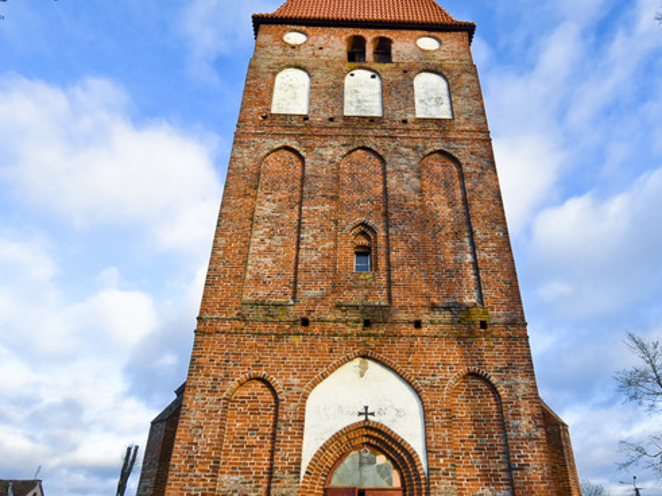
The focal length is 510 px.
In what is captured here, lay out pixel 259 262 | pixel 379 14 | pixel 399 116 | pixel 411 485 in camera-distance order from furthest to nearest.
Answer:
pixel 379 14, pixel 399 116, pixel 259 262, pixel 411 485

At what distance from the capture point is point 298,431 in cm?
815

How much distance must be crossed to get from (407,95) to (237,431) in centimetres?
881

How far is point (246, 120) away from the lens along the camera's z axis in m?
12.1

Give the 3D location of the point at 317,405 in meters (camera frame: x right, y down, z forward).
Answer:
(-0.21, 2.62, 8.44)

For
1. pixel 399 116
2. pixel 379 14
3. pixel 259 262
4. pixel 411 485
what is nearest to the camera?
pixel 411 485

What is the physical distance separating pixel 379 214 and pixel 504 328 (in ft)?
11.4

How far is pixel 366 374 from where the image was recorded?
8.66 m

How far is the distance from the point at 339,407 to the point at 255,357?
5.43 ft

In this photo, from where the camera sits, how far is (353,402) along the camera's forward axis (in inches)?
332

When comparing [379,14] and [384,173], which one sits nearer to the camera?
[384,173]

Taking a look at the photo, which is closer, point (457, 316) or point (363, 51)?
point (457, 316)

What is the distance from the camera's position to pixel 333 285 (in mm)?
9656

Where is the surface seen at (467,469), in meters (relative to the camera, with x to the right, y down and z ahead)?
(2.15, 3.49, 7.80)

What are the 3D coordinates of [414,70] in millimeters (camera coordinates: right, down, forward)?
(2202, -4617, 13247)

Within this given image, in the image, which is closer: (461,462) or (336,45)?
(461,462)

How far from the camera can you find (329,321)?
29.8ft

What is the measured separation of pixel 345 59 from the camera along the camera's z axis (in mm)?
13497

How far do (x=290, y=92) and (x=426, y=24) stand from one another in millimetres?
4620

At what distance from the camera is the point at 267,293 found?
376 inches

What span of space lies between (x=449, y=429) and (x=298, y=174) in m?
6.18

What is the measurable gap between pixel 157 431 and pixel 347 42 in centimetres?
1072

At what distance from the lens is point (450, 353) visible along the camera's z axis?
873 cm
